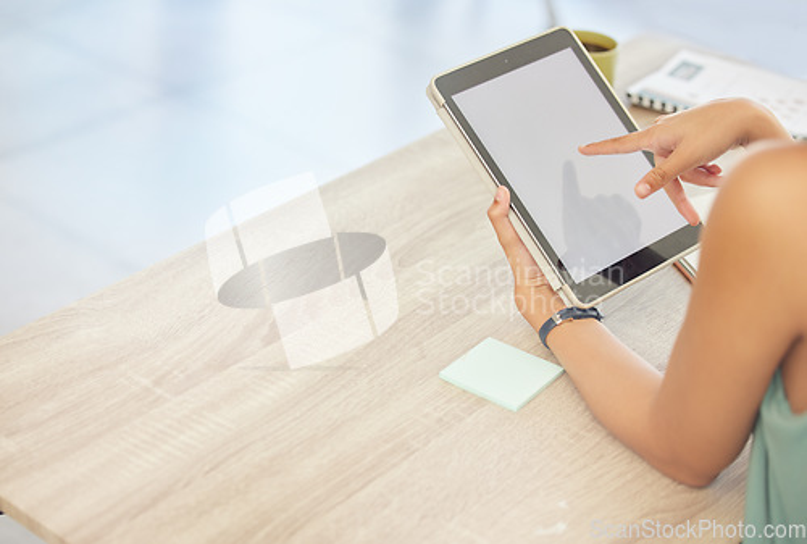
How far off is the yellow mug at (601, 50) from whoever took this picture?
It's 162.6cm away.

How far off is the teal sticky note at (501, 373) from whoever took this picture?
It's 121.5cm away.

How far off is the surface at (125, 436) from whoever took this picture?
It's 116.8cm away.

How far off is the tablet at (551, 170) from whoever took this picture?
It's 127.6cm away.

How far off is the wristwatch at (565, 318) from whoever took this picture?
It's 123.1cm away.

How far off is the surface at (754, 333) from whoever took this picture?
It's 101.3cm away.

